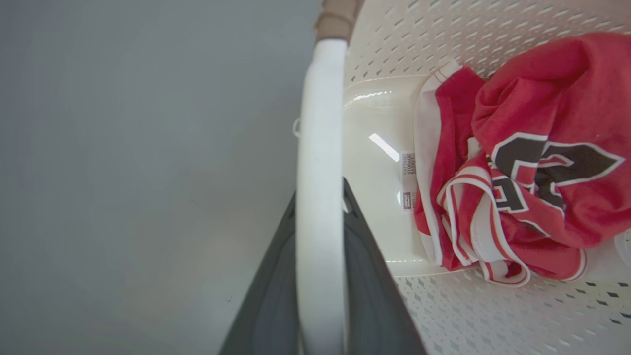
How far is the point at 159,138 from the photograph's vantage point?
0.25m

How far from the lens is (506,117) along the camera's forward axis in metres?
0.15

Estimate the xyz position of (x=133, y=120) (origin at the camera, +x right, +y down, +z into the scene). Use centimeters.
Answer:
(-19.0, -5.3, 25.0)

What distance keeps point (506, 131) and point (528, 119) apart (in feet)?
0.04

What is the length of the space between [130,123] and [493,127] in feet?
1.07

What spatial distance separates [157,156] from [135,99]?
0.07 metres

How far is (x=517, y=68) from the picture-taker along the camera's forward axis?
149mm

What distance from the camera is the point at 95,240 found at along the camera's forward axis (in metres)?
0.25

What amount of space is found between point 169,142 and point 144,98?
5.4 cm

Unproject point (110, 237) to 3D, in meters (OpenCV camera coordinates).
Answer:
(-0.213, 0.070, 0.246)

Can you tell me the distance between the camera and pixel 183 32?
0.822 feet

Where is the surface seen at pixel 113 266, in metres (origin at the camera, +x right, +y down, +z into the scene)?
(-0.212, 0.101, 0.247)

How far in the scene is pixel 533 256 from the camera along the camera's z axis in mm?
172

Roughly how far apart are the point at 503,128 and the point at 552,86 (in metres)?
0.04

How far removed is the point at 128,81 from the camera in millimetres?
250

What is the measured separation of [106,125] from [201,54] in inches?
4.97

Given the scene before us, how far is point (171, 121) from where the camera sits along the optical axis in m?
0.25

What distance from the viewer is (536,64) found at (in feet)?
0.46
